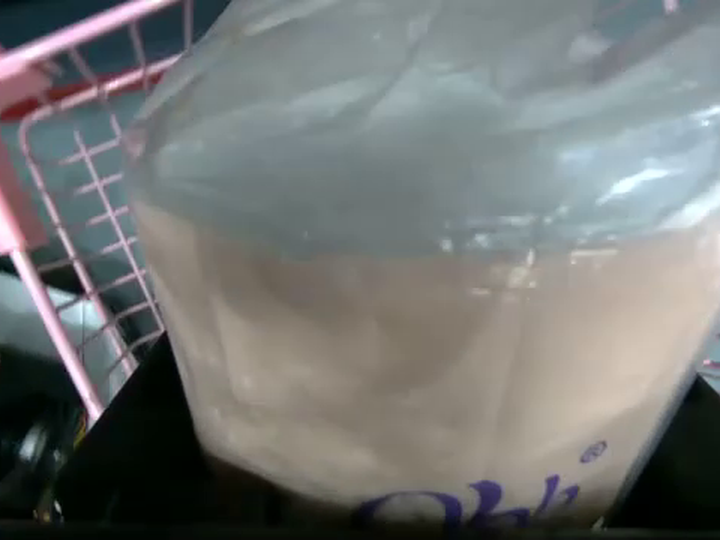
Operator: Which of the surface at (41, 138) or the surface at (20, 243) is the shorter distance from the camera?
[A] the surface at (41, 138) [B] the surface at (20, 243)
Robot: B
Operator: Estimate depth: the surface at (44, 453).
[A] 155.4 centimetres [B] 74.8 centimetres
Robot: B
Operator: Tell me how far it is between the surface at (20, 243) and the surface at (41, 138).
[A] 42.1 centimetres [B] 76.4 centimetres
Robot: B
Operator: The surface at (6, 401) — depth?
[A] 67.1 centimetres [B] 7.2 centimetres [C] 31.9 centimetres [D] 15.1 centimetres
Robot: A
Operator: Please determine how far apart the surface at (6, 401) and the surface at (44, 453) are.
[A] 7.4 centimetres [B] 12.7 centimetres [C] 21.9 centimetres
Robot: B
